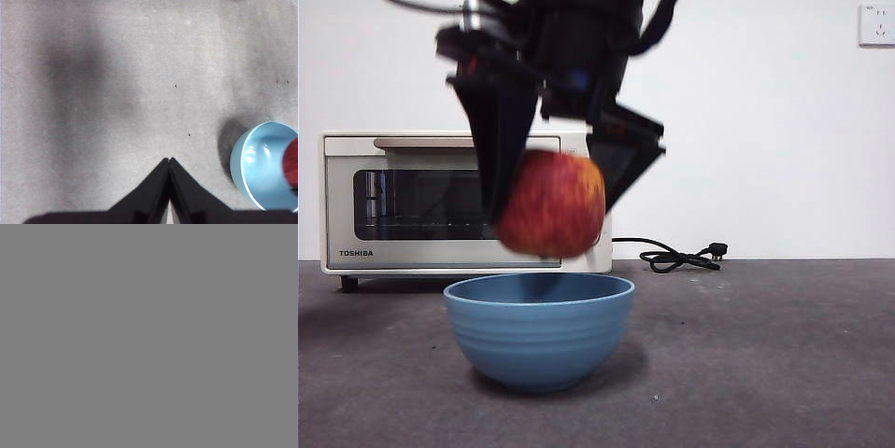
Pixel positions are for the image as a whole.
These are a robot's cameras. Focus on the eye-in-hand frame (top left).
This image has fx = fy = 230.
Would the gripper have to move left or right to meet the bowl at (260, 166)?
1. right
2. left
1. right
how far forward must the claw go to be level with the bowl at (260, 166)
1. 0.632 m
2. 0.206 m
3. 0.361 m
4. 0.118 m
2. 0.206 m
